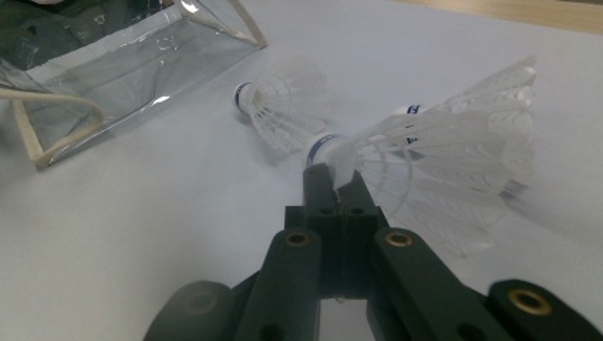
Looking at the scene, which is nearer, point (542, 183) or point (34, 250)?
point (542, 183)

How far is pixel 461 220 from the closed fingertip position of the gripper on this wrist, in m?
0.064

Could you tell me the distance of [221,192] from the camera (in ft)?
0.676

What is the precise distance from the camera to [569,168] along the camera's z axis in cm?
16.7

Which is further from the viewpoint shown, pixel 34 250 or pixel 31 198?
pixel 31 198

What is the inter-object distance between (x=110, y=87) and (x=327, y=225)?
36.2cm

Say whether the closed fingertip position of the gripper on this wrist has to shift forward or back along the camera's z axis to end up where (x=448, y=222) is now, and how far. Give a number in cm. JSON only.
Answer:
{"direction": "forward", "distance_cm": 2.2}

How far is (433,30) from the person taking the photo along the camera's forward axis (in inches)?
11.53

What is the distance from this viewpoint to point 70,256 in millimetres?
194

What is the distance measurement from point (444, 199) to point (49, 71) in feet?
1.677

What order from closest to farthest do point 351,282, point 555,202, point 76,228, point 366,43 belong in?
point 351,282
point 555,202
point 76,228
point 366,43

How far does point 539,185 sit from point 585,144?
0.044 m

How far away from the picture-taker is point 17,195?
247 millimetres

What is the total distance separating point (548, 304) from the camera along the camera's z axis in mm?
53

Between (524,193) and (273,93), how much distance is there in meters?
0.176

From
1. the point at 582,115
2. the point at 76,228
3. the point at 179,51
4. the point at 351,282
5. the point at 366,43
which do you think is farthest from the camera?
the point at 179,51

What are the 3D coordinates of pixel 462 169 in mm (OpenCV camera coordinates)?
(69, 0, 131)

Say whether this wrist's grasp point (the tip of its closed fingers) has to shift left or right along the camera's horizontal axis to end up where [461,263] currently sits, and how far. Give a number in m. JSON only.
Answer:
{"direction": "right", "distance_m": 0.061}

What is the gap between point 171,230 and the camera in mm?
192

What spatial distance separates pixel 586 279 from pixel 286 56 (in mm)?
283

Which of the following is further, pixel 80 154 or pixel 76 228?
pixel 80 154

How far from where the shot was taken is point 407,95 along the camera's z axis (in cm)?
23.5

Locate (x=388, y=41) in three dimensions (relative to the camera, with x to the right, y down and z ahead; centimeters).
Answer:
(8.4, -12.3, 29.6)

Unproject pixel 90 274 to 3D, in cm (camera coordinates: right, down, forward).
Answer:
(-12.5, 6.2, 18.2)

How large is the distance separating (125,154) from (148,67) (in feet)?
0.505

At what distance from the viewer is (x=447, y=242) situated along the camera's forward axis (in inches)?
5.25

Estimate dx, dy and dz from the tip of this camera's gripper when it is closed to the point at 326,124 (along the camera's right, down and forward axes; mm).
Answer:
(10, -41, 120)
